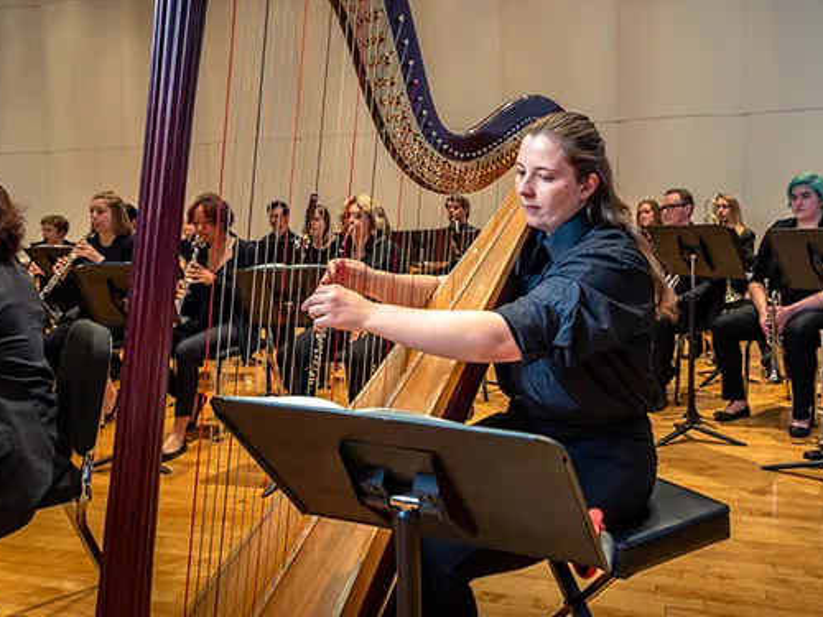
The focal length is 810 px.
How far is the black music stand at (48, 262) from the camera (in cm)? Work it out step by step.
Endpoints: (24, 250), (71, 250)
Real size ≈ 28.5 cm
Size in the image = 71 − 24 = 47 px
Distance = focal length × real size / size in the image = 810 × 28.5 / 47 = 491.2 cm
